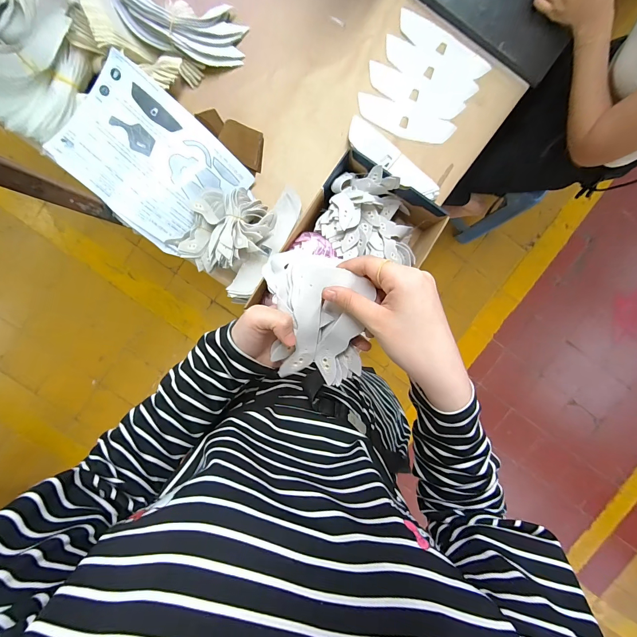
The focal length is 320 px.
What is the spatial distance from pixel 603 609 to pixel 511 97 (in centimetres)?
235.8

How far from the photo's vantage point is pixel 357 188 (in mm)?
549

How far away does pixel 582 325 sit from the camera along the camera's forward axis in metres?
1.456

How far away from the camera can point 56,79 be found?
0.522 meters

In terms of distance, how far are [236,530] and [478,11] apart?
0.867m

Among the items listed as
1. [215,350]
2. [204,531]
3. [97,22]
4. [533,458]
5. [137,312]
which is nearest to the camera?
[204,531]

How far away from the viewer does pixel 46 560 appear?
0.762ft

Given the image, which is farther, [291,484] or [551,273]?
[551,273]

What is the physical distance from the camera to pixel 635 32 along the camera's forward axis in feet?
1.826

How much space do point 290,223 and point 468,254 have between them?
1059mm

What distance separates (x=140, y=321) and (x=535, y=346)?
174.0 centimetres

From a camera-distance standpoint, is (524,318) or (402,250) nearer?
(402,250)

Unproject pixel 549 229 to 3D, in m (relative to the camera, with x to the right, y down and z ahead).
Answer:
(0.988, -0.382, 1.377)

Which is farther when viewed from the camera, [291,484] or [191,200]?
[191,200]

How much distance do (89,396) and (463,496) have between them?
4.871 ft

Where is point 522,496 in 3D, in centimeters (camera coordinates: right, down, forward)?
(98.9, 86.6, 156.0)

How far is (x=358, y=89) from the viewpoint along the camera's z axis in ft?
2.042

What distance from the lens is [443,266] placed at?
1.451 m

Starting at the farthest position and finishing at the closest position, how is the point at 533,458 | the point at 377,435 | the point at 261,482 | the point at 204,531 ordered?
the point at 533,458 > the point at 377,435 > the point at 261,482 > the point at 204,531

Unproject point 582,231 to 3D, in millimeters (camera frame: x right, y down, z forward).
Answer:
(1139, -374, 1384)

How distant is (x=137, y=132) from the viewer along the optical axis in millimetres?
551

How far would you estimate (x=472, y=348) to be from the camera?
144.2cm

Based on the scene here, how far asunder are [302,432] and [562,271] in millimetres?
1569
